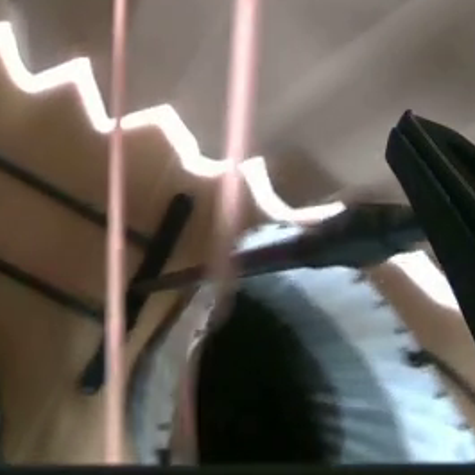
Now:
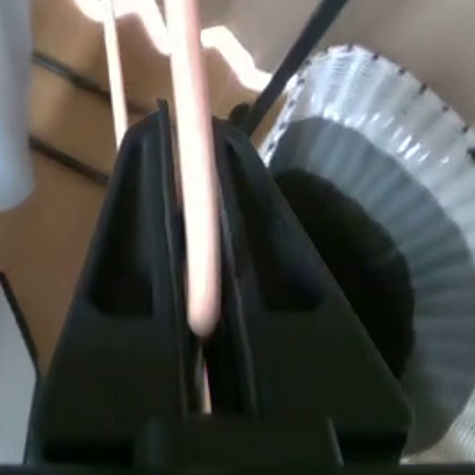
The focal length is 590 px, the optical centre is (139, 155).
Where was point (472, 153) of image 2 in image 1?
[410, 355]
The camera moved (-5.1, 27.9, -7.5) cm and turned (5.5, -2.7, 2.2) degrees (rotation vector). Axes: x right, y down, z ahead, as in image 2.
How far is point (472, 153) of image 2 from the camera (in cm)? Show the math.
Match in image 1: (410, 355)
Lens distortion: small
Corrected for the turn = (410, 355) rotated by (-5.5, 2.7, -2.2) degrees = (465, 414)
Shift in y = 414 - 153 = 261 px
Pixels from centre = 414 - 155 = 259 px
Depth = (focal length * move down - pixels from centre * move ahead) / shift = (590 * 27.9 - 259 * (-7.5)) / 261 = (16461 - (-1942.5)) / 261 = 18403.5 / 261 = 70.5 cm
